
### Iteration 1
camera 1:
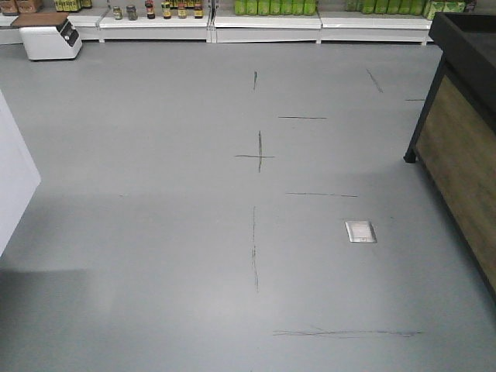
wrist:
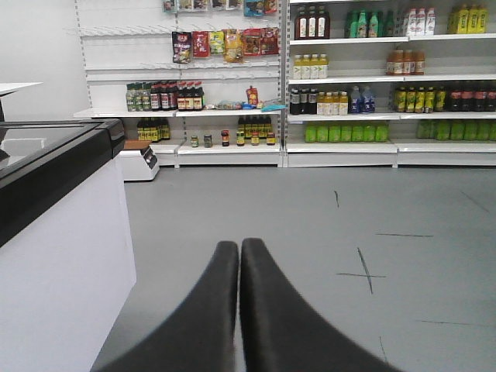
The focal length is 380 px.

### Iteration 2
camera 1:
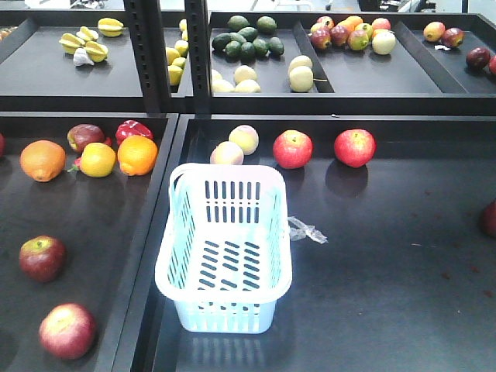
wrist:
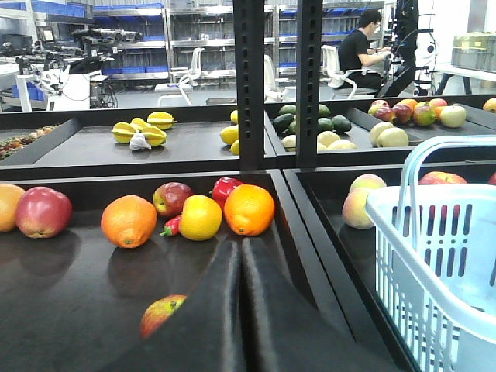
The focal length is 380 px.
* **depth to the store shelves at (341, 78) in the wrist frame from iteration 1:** 307 centimeters.
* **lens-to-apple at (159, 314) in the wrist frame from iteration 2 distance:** 41 centimeters.
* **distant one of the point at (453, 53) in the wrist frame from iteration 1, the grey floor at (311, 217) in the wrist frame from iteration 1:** The point at (453, 53) in the wrist frame from iteration 1.
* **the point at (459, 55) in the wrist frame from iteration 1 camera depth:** 315 centimeters.
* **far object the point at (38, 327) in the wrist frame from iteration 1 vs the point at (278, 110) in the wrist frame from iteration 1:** The point at (278, 110) in the wrist frame from iteration 1.
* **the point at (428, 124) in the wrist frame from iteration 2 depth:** 141 centimeters.
